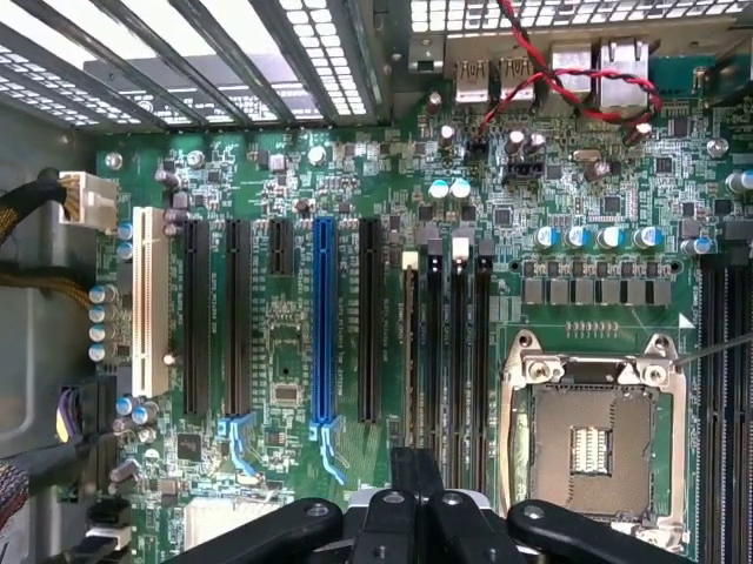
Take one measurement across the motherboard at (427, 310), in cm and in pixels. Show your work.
Physical size: about 27.0 cm
Endpoints: (94, 314), (701, 307)
Size in pixels = sqrt((701 - 94)^2 + (314 - 307)^2) = 607 px
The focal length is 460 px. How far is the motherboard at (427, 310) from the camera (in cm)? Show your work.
Depth = focal length * physical size / size in pixels = 460 * 27.0 / 607 = 20.5 cm
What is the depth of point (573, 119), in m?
0.20
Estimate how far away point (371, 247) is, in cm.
20.2
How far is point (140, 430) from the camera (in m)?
0.22
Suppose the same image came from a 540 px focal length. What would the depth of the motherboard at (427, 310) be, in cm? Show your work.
Depth = focal length * physical size / size in pixels = 540 * 27.0 / 607 = 24.0 cm
